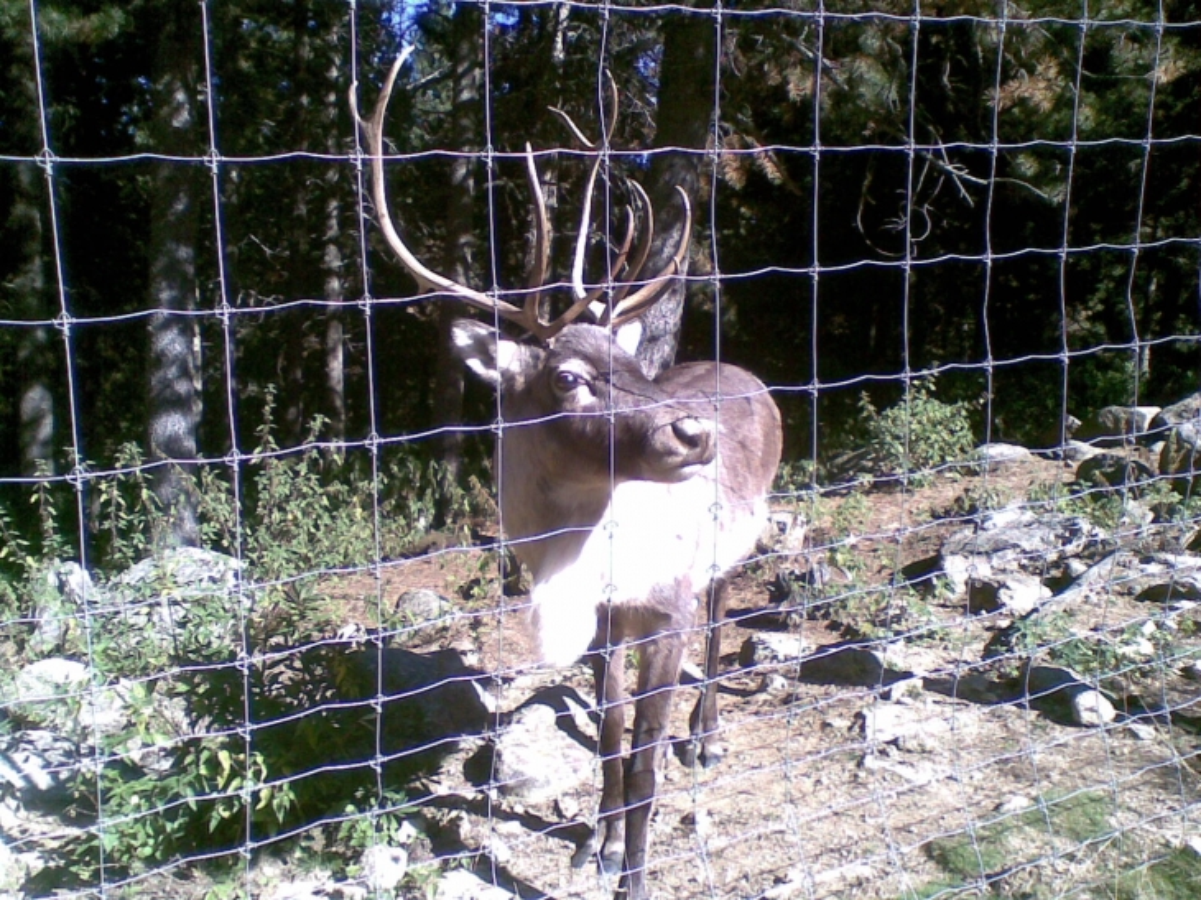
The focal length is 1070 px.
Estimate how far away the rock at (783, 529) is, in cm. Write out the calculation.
Edges: (763, 532), (807, 532)
True size ≈ 28.2 cm
Size in the image = 807 - 763 = 44 px
Distance from the camera = focal length * true size / size in the image = 1070 * 28.2 / 44 = 685.8 cm
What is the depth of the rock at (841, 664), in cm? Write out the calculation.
Edges: (800, 666), (884, 670)
True size ≈ 37.8 cm
Size in the image = sqrt((884 - 800)^2 + (670 - 666)^2) = 84 px
Distance from the camera = focal length * true size / size in the image = 1070 * 37.8 / 84 = 481.5 cm
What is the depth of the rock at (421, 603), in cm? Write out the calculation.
Edges: (395, 607), (454, 607)
True size ≈ 32.2 cm
Size in the image = 454 - 395 = 59 px
Distance from the camera = focal length * true size / size in the image = 1070 * 32.2 / 59 = 584.0 cm
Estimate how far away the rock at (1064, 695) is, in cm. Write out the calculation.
Edges: (1026, 672), (1112, 722)
True size ≈ 39.1 cm
Size in the image = sqrt((1112 - 1026)^2 + (722 - 672)^2) = 99 px
Distance from the camera = focal length * true size / size in the image = 1070 * 39.1 / 99 = 422.6 cm
